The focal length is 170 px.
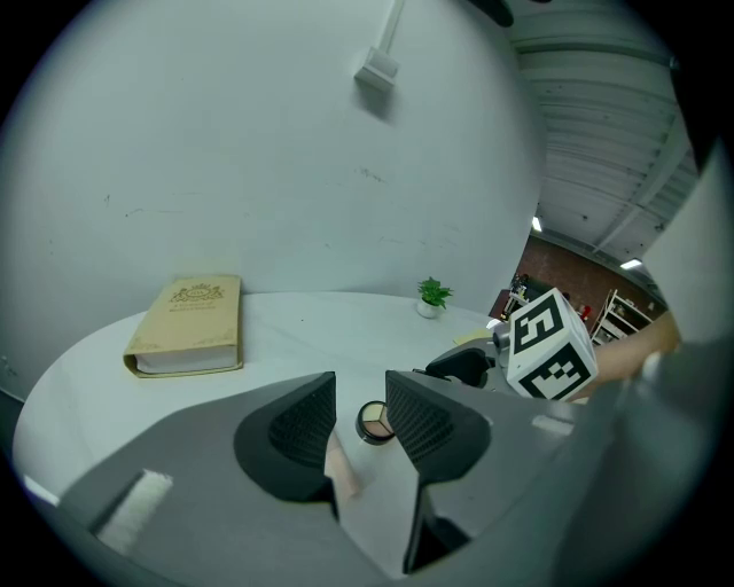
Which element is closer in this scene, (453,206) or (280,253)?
(280,253)

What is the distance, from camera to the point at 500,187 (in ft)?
2.261

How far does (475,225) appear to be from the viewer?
2.284 ft

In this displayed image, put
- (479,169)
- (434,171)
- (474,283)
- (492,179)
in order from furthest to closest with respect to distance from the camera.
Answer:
(474,283) > (492,179) > (479,169) > (434,171)

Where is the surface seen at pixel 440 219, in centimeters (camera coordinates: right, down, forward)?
(28.2, -26.0, 56.6)

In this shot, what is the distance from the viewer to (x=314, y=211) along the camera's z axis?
357mm

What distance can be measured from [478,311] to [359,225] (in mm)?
1288

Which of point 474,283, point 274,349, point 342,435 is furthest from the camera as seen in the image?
point 474,283

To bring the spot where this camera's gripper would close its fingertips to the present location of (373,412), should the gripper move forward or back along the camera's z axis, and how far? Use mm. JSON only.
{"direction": "forward", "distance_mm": 68}

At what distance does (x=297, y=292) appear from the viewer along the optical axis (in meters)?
0.420

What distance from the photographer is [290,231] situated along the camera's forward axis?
35.2 centimetres

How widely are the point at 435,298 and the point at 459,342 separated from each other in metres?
0.123

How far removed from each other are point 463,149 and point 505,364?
709mm

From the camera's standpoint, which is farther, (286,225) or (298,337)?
(286,225)

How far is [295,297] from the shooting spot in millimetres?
401

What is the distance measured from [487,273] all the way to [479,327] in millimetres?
761

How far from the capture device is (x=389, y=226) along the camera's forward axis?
0.473m

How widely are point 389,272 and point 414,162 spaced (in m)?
0.341

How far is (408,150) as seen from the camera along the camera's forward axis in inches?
15.20

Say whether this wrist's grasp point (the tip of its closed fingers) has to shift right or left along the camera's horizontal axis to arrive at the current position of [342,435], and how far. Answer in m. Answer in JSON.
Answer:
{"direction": "left", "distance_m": 0.031}

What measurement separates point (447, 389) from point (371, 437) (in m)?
0.139

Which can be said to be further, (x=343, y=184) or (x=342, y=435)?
(x=343, y=184)

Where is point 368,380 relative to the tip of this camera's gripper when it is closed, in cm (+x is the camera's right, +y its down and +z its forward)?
(0.1, 7.9, 12.9)

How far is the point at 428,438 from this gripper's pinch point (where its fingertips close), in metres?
0.056

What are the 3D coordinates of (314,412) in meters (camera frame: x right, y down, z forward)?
(-0.028, 0.070, 0.085)

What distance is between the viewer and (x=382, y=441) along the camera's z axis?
0.495ft

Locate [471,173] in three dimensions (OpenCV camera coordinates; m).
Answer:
(0.433, -0.468, 0.539)
